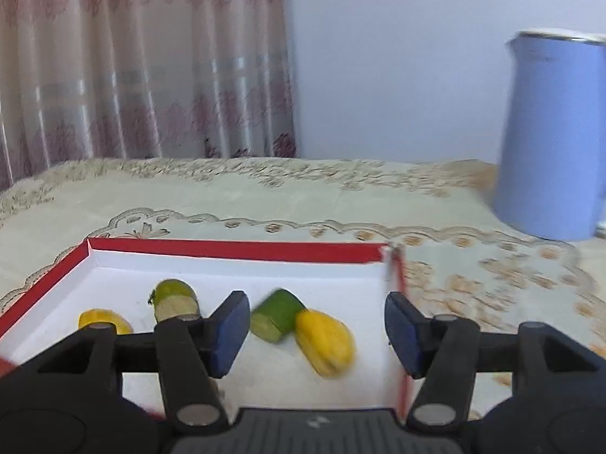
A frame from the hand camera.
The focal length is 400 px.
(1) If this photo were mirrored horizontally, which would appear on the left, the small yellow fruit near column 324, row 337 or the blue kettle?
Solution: the blue kettle
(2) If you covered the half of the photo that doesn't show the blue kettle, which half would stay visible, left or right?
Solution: right
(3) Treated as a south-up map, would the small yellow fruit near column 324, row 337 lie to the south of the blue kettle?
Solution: no
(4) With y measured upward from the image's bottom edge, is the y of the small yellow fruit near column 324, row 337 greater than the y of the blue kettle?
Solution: no
